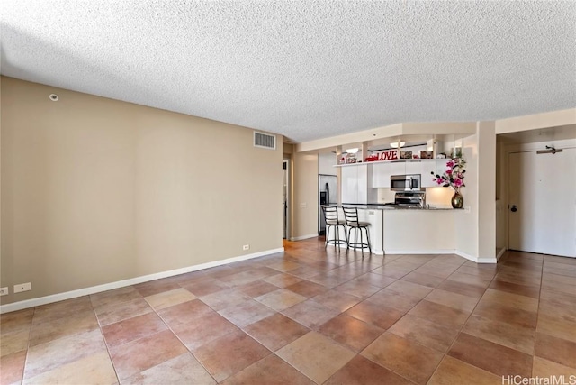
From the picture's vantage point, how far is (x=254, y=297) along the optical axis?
3.37 meters

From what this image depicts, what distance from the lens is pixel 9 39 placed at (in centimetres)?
226

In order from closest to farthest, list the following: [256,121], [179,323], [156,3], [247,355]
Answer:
1. [156,3]
2. [247,355]
3. [179,323]
4. [256,121]

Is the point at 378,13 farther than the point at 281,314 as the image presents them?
No

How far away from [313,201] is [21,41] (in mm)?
6567

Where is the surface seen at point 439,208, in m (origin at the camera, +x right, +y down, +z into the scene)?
(3.33, 0.36, 5.53)

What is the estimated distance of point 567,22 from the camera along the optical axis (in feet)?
6.56

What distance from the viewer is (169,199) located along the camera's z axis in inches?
167

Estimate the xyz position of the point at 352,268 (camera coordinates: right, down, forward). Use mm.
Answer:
(1174, 1379, 4590)

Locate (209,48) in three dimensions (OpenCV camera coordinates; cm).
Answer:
(-75, -138, 240)

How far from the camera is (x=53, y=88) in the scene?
329cm

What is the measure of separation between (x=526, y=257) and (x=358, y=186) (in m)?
4.24

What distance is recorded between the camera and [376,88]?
3.33 meters

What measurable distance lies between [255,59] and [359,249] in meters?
4.83

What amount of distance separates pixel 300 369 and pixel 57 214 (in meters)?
3.53

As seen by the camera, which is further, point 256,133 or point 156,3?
point 256,133

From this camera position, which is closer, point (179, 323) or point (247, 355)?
point (247, 355)

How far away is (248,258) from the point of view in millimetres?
5320

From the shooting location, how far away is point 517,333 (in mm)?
2480

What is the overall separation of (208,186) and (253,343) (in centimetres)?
307

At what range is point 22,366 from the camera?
207 cm

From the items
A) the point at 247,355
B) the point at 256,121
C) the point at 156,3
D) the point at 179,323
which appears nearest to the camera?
the point at 156,3

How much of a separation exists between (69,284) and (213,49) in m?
3.54
